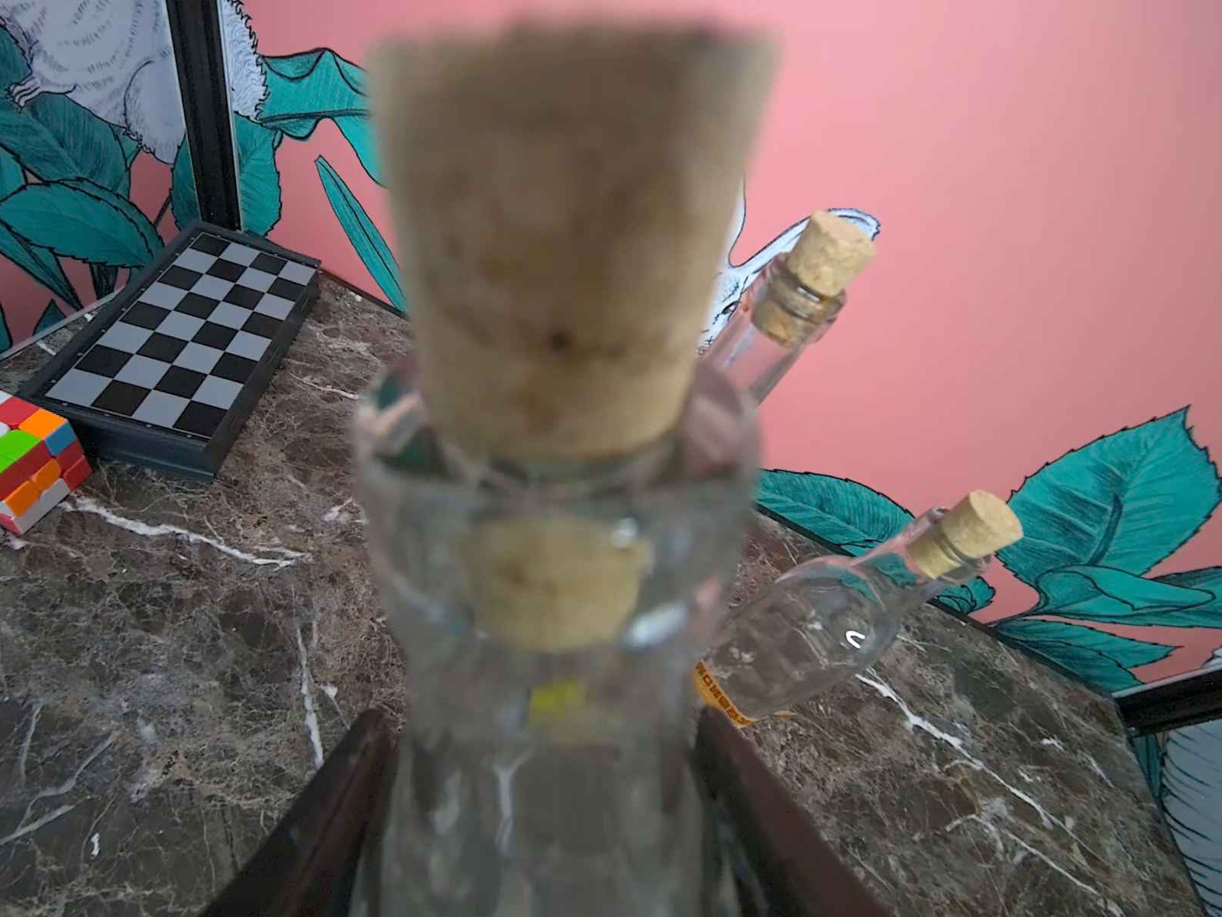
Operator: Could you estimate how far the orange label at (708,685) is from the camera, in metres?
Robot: 0.319 metres or so.
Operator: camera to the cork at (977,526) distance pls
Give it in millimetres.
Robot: It's roughly 207 millimetres from the lens.
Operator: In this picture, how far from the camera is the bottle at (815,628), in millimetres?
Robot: 259 millimetres.
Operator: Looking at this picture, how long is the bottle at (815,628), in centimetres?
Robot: I'd say 18.7 centimetres.
